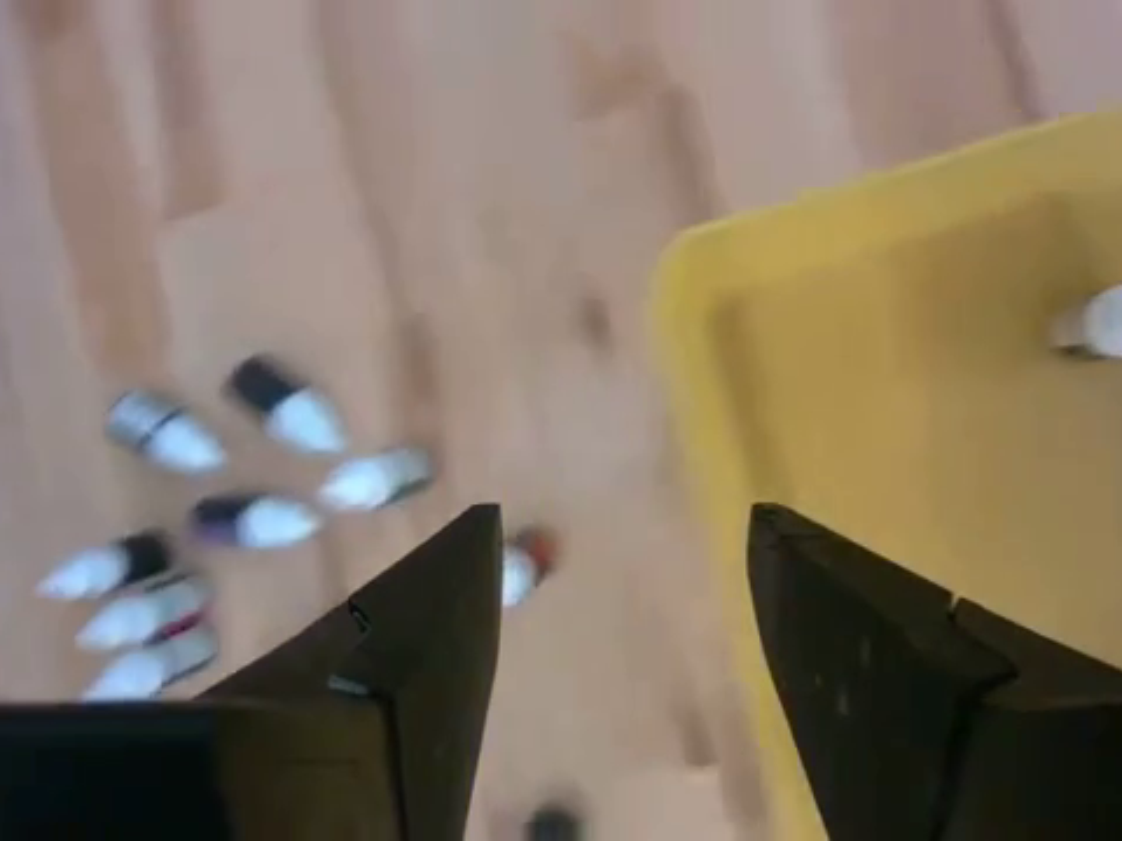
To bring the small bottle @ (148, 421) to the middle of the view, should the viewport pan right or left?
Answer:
left
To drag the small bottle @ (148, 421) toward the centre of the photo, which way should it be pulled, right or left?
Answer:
right
